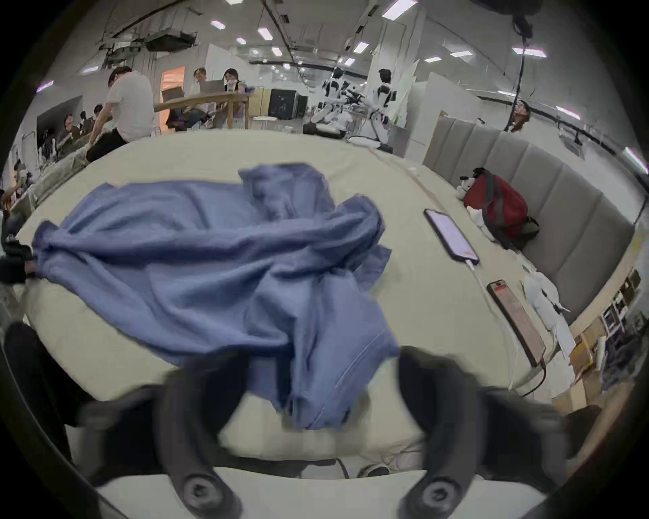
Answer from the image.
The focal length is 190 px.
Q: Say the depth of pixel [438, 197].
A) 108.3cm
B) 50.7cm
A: B
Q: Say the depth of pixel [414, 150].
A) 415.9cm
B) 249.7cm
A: B
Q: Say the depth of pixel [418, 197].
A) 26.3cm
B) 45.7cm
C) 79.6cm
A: B
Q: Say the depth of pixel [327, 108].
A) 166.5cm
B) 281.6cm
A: B
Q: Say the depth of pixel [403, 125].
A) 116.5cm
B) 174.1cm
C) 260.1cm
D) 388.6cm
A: C
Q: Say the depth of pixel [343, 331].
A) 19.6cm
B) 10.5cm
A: B
